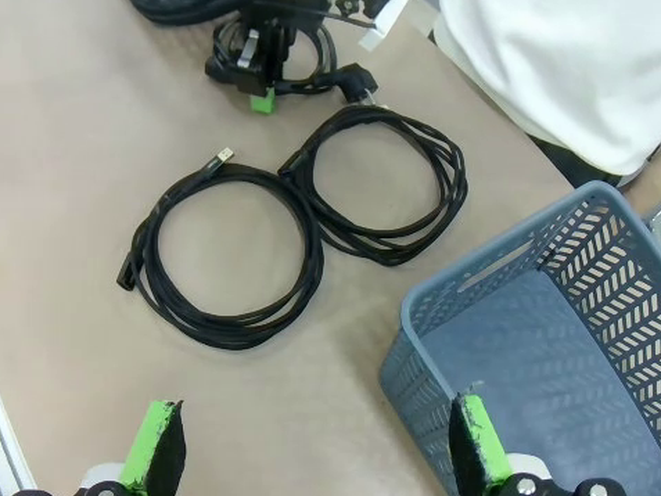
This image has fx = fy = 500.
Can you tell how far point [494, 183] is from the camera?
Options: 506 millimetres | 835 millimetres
506 millimetres
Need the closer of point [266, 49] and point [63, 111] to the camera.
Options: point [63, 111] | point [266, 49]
point [266, 49]
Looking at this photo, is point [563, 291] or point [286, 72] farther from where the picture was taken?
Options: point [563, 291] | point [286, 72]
point [286, 72]
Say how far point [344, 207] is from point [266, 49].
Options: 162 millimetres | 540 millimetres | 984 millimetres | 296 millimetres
162 millimetres
